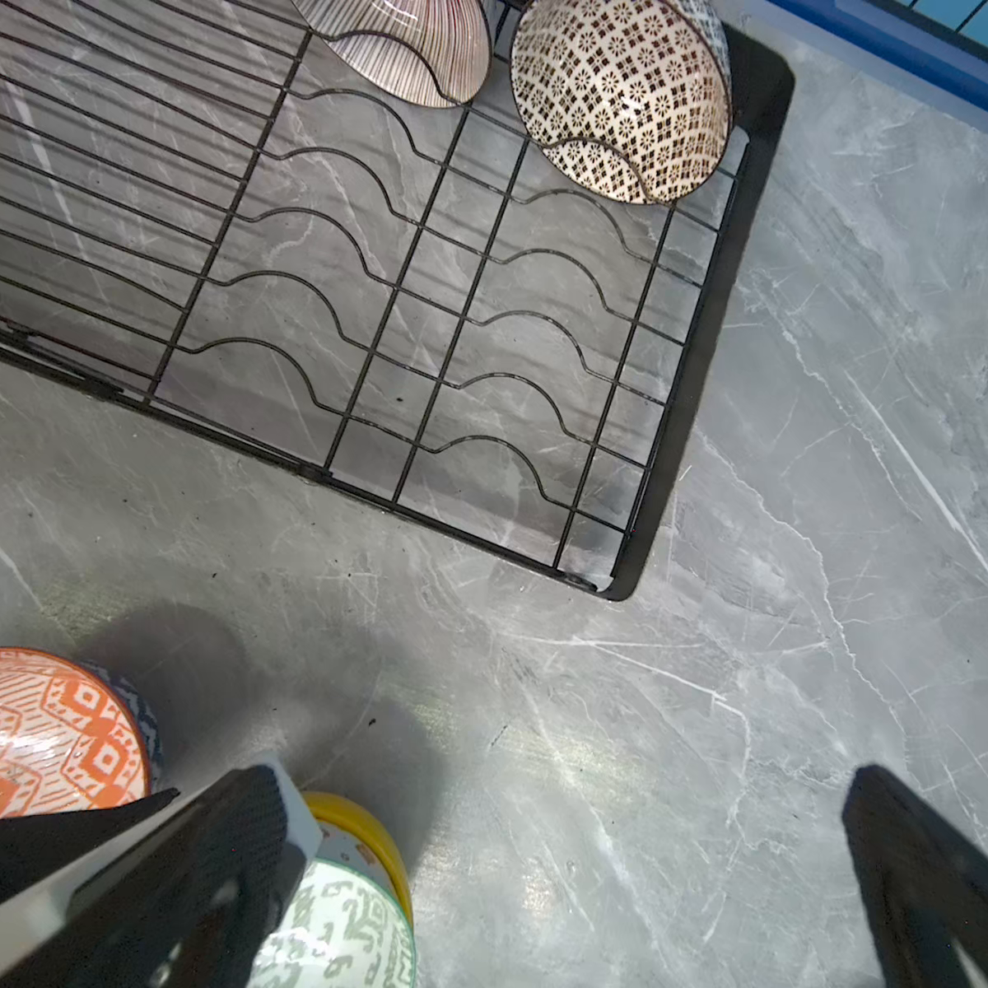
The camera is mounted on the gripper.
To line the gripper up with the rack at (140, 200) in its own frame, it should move 0.230 metres left and 0.078 metres up.
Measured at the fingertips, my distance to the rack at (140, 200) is 0.364 metres.
